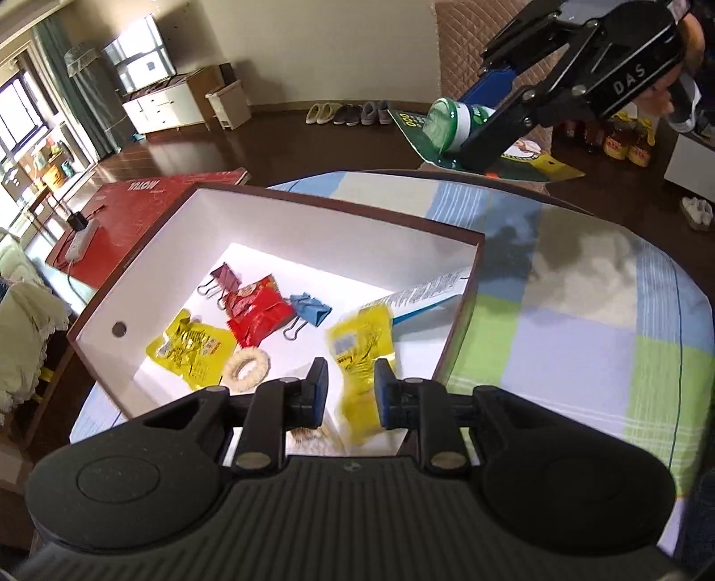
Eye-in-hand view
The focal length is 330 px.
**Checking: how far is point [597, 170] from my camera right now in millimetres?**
1423

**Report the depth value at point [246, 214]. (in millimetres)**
362

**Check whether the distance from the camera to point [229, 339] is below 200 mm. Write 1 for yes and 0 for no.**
0

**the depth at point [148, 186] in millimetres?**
843

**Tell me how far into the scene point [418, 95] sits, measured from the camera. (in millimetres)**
1903

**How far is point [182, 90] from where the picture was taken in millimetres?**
2185

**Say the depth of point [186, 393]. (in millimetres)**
323

